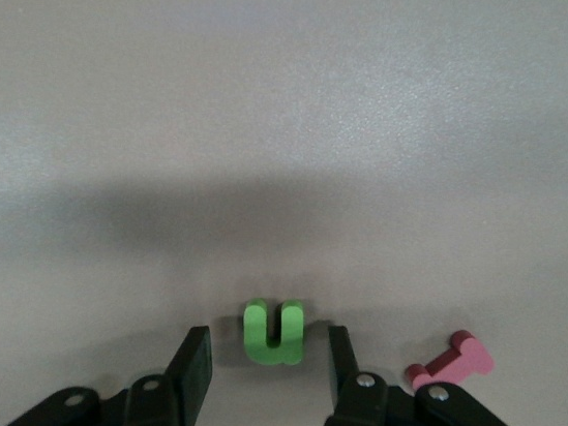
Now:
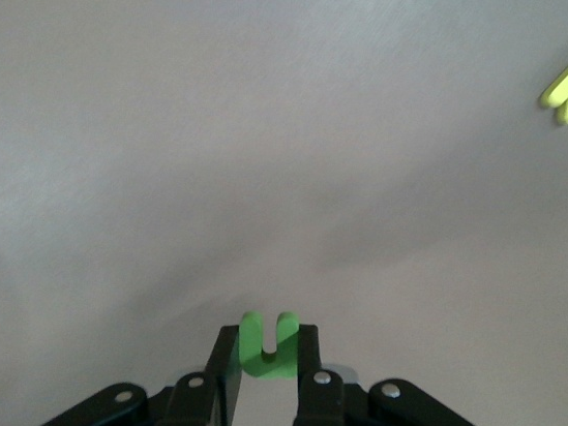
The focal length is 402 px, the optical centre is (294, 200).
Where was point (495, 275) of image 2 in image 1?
out of view
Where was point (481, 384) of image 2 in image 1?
out of view
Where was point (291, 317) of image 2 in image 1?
moved
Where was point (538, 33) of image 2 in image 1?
[47, 357]
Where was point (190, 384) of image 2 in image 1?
on the gripper
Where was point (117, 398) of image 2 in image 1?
on the gripper
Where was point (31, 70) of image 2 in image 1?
out of view
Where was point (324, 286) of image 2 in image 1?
out of view
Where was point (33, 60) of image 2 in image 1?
out of view
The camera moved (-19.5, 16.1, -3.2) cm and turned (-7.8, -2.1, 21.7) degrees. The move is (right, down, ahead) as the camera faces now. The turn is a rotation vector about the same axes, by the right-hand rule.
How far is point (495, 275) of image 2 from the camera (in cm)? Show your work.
Same point in image 1: out of view, so can't triangulate
Depth by eye ~ 23.6 cm
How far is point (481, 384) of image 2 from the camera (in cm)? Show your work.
Same point in image 1: out of view, so can't triangulate
Depth by eye ~ 25.1 cm
